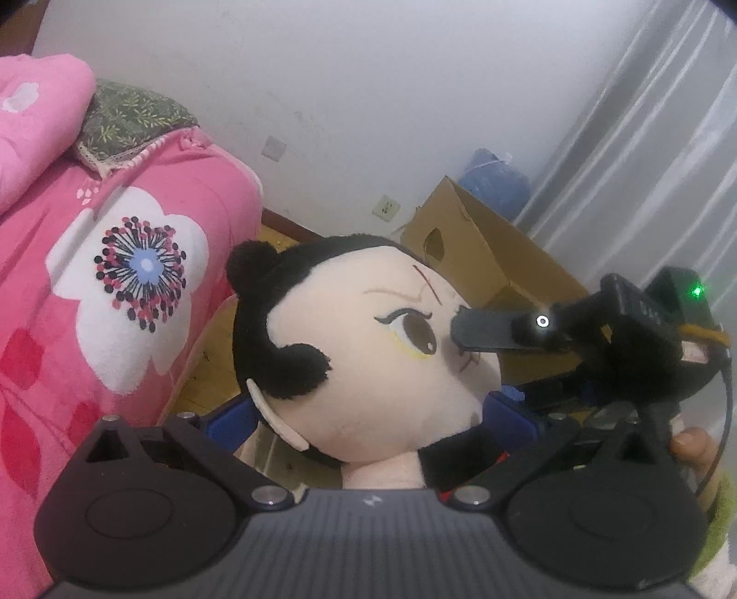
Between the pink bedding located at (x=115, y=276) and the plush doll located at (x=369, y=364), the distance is twenty-eight centimetres.
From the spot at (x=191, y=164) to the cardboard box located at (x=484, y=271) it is forty-five centimetres.
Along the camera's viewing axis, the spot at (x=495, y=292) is twenty-three centimetres out.
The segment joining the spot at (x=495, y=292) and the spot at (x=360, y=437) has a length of fifteen centimetres.
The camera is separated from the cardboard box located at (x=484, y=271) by twenty-six centimetres.
